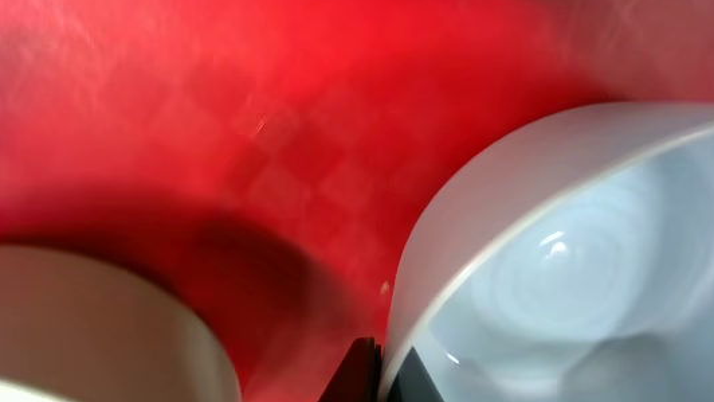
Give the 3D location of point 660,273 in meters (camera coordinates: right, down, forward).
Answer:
(0.092, 0.022, 0.125)

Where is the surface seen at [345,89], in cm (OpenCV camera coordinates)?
(-0.2, -2.6, 10.0)

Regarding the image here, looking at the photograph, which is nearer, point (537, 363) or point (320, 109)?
point (320, 109)

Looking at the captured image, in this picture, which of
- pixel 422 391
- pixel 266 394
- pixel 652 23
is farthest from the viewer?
pixel 266 394

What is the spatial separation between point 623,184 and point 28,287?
0.144 meters

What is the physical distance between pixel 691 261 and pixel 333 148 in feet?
0.363

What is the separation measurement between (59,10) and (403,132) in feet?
0.248

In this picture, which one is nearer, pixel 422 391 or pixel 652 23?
pixel 422 391

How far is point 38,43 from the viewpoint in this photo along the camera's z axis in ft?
0.308

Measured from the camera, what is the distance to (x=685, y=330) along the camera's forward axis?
127 millimetres

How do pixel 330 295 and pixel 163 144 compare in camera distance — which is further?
pixel 330 295

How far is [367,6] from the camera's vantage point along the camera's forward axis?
93 millimetres

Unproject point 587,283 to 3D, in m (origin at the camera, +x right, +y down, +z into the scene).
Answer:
(0.069, 0.025, 0.126)

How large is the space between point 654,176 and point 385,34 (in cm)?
8.0

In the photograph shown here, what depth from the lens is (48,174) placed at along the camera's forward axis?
107 millimetres

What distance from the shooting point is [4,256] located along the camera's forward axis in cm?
10.5

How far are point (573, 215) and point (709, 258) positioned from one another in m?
0.046

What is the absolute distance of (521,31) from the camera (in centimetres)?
9.6

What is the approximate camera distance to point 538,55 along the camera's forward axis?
98mm

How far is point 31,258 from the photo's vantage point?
106 mm

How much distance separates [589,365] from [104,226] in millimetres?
150

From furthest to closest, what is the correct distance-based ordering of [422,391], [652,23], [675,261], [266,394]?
1. [266,394]
2. [675,261]
3. [652,23]
4. [422,391]

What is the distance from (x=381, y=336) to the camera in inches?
5.29
